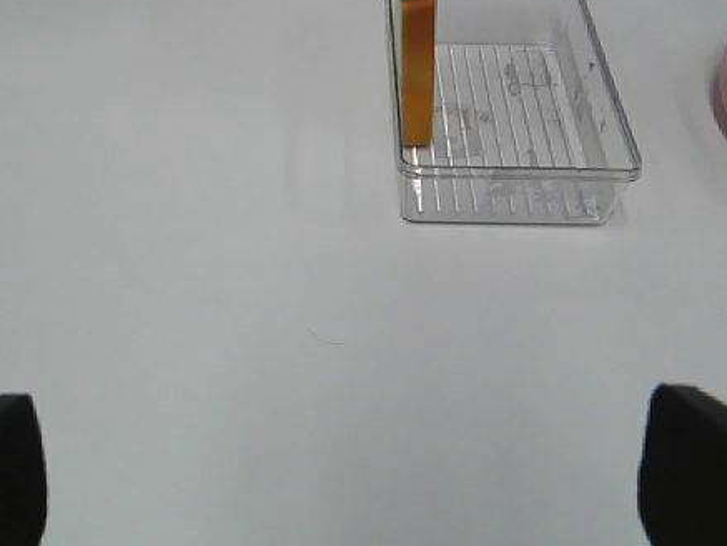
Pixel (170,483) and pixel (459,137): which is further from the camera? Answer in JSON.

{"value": "pixel (459,137)"}

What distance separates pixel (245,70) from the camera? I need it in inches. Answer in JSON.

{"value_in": 22.0}

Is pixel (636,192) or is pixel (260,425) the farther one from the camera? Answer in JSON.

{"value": "pixel (636,192)"}

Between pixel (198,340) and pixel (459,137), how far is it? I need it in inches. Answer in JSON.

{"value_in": 8.7}

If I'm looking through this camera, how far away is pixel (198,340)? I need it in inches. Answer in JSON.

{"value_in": 16.5}

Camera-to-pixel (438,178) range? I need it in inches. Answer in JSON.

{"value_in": 17.8}

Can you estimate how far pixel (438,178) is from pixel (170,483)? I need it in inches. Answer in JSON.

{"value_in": 8.3}

